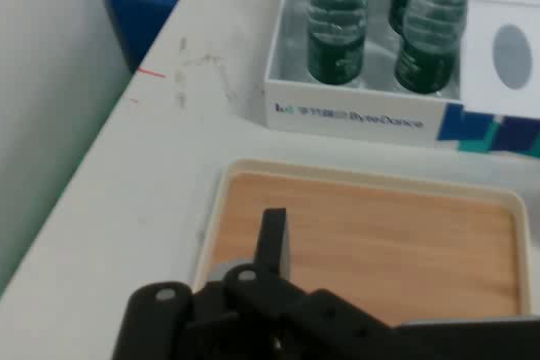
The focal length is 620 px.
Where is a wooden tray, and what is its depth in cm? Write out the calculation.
Position in the image: (370, 240)
Edge pixels: (206, 228), (530, 266)
Apparent size = √((530 - 206)² + (266 - 228)²) = 326 px
Actual size ≈ 30.0 cm
Depth = focal length × actual size / apparent size = 620 × 30.0 / 326 = 57.1 cm
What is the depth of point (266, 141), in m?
0.659
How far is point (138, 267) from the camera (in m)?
0.573
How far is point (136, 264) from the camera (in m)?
0.575
